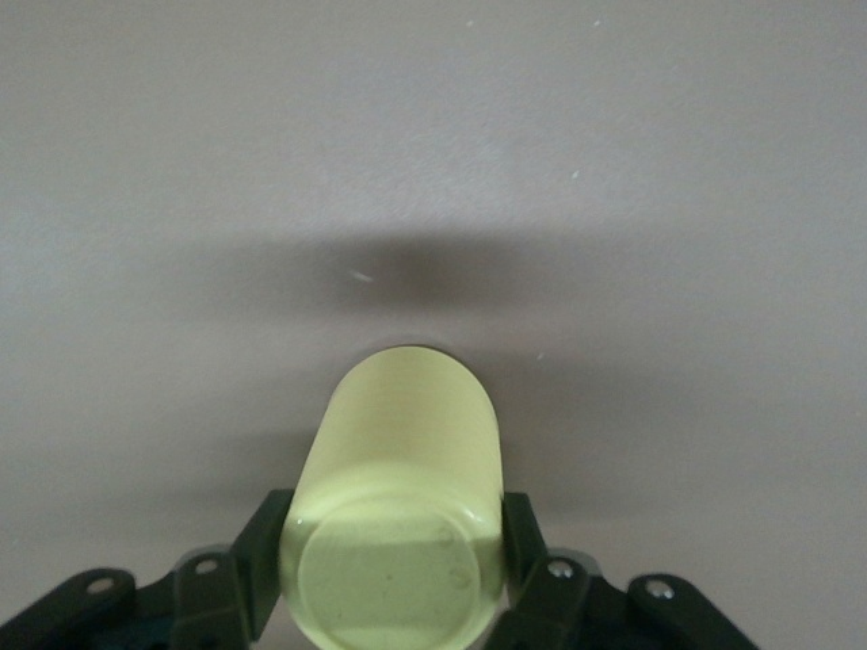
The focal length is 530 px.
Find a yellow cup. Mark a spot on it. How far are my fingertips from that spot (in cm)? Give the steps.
Where the fingertips would meet: at (402, 517), depth ≈ 16.4 cm
Yellow cup: at (393, 542), depth ≈ 12.2 cm
Ahead = object depth - fingertip depth = 12.2 - 16.4 = -4.2 cm
Right of the fingertips ≈ 0.1 cm
Down from the fingertips ≈ -1.0 cm
Total distance = √(ahead² + right² + down²) = √((-4.2)² + 0.1² + (-1.0)²) = 4.3 cm
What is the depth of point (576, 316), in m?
0.204
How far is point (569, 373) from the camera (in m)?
0.208
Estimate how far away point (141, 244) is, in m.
0.202
